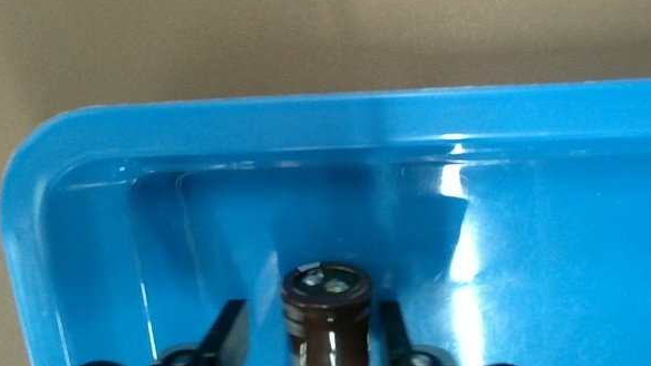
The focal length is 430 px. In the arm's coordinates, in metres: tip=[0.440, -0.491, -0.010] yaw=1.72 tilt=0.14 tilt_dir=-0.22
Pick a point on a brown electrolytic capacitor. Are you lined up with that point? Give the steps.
Brown electrolytic capacitor: at (326, 338)
Where the gripper would land: (311, 339)
Error right in the image ≈ 0.008 m
Error up in the image ≈ 0.022 m
Image right, in the arm's axes = (cos(yaw), sin(yaw)) = (cos(1.72), sin(1.72)) = (-0.149, 0.989)
Image up, in the arm's axes = (-sin(yaw), cos(yaw)) = (-0.989, -0.149)
Move = error right × image right + error up × image up = 0.008 × (-0.149, 0.989) + 0.022 × (-0.989, -0.149) = (-0.023, 0.005) m
Target = tip + move = (0.440, -0.491) + (-0.023, 0.005) = (0.417, -0.486) m
Distance to move = √((-0.023)² + 0.005²) = 0.024 m
Lined up (within 0.02 m)? 0.024 ≥ 0.02, so no
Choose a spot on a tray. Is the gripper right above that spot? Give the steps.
Tray: at (80, 238)
Where the gripper would land: (311, 339)
Error right in the image ≈ -0.068 m
Error up in the image ≈ 0.051 m
Image right, in the arm's axes = (cos(yaw), sin(yaw)) = (cos(1.72), sin(1.72)) = (-0.149, 0.989)
Image up, in the arm's axes = (-sin(yaw), cos(yaw)) = (-0.989, -0.149)
Move = error right × image right + error up × image up = -0.068 × (-0.149, 0.989) + 0.051 × (-0.989, -0.149) = (-0.040, -0.075) m
Target = tip + move = (0.440, -0.491) + (-0.040, -0.075) = (0.400, -0.566) m
Distance to move = √((-0.040)² + (-0.075)²) = 0.085 m
Lined up (within 0.02 m)? 0.085 ≥ 0.02, so no
